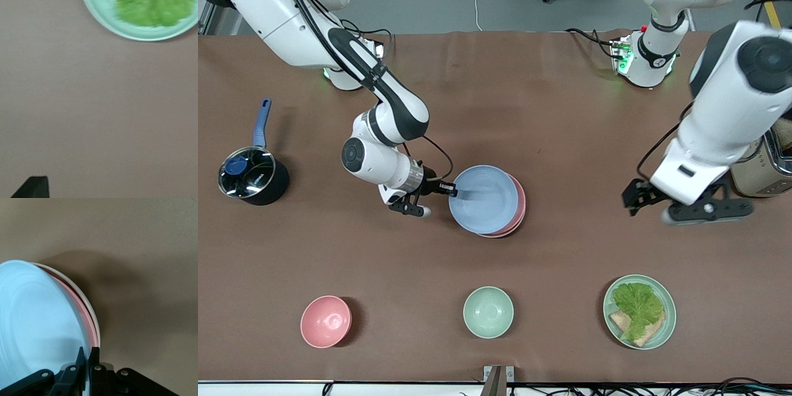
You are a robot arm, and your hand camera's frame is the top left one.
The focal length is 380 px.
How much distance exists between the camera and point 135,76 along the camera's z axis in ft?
1.836

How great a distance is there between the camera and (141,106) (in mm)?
562

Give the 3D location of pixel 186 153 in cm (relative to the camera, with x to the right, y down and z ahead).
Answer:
(12.8, 8.1, 55.2)

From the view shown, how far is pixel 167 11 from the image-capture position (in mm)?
522

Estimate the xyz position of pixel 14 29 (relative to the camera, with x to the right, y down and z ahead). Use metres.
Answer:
(-0.125, -0.107, 0.600)

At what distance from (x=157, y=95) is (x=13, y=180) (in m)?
0.259

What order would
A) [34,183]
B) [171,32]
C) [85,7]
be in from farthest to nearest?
[85,7] → [171,32] → [34,183]

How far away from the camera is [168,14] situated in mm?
523

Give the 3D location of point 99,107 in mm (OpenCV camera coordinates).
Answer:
(2, 12, 579)

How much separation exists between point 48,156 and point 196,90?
24.5cm

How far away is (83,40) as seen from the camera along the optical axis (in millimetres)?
574

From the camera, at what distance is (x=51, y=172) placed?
608mm

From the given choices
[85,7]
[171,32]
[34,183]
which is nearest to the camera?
[34,183]

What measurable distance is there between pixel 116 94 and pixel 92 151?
9.3 cm

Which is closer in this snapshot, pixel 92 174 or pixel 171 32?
pixel 171 32

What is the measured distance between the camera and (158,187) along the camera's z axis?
1.864 feet

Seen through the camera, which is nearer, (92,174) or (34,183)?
(34,183)

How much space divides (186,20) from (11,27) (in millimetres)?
265

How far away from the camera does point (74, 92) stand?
0.586m

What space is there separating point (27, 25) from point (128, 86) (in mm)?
179

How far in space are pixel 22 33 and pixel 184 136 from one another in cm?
29.0

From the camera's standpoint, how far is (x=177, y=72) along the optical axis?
0.543 m
